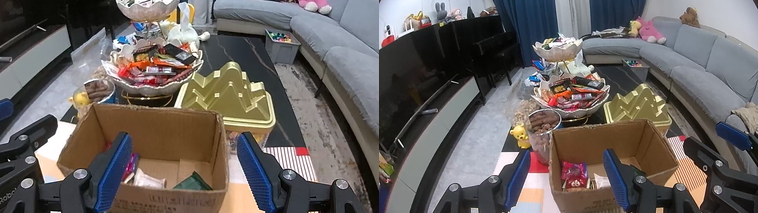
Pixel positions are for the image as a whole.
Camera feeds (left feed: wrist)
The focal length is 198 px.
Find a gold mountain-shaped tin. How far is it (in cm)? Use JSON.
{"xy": [224, 94], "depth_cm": 36.3}
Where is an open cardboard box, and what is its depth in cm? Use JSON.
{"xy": [169, 205], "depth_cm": 22.7}
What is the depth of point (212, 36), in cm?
101.9
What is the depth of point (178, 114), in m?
0.328
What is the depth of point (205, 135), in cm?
34.8
